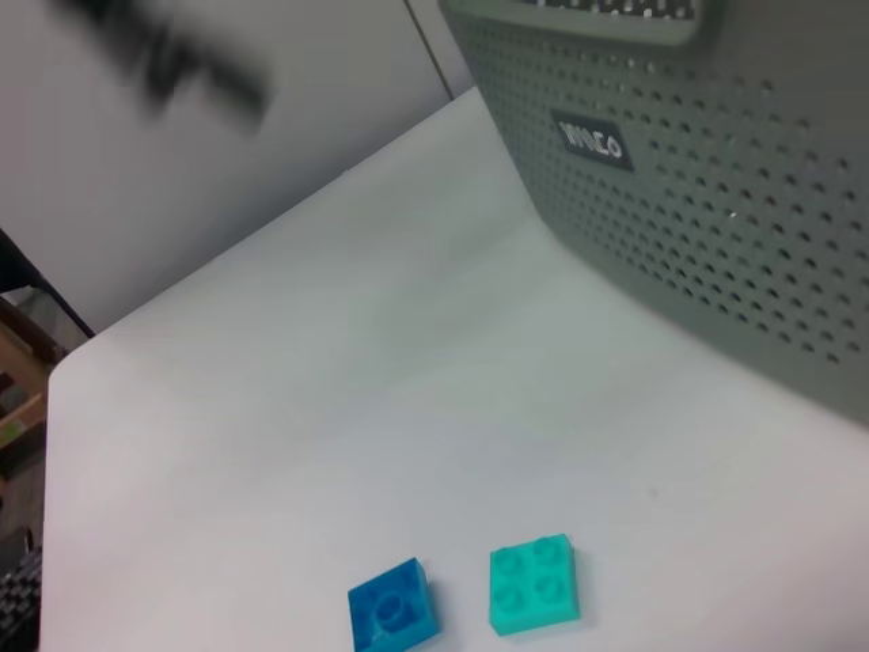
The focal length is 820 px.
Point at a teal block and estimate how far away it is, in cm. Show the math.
Position in the image: (532, 576)
Edges: (491, 594), (574, 575)
Apparent size = √((574 - 491)² + (594 - 575)²) = 85 px
True size ≈ 3.2 cm
Distance from the camera = focal length × true size / apparent size = 820 × 3.2 / 85 = 30.9 cm
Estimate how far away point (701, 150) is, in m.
0.269
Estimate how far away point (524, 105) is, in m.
0.381
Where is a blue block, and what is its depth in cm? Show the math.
Position in the image: (394, 618)
Edges: (352, 618), (430, 599)
Apparent size = √((430 - 352)² + (618 - 599)²) = 80 px
True size ≈ 3.3 cm
Distance from the camera = focal length × true size / apparent size = 820 × 3.3 / 80 = 33.8 cm
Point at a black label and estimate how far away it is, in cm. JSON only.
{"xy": [595, 139], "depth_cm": 33.0}
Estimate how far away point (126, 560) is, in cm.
44.6
